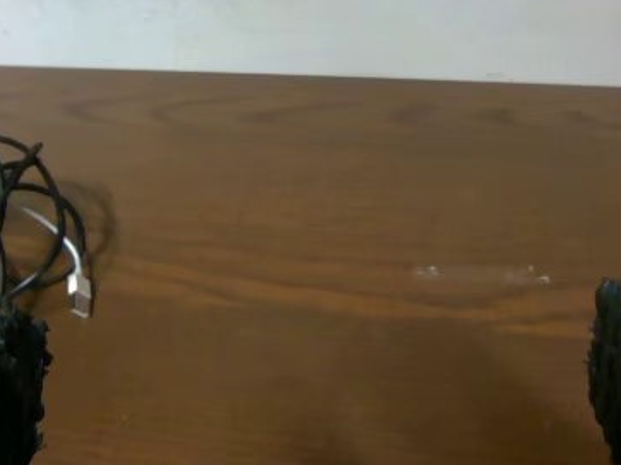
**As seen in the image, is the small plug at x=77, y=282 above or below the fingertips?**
Above

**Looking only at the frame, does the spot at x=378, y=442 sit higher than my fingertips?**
No

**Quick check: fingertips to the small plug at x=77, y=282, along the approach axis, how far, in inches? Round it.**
Roughly 8 in

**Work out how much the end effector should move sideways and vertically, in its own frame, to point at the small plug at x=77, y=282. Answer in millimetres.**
Left 136 mm and down 134 mm

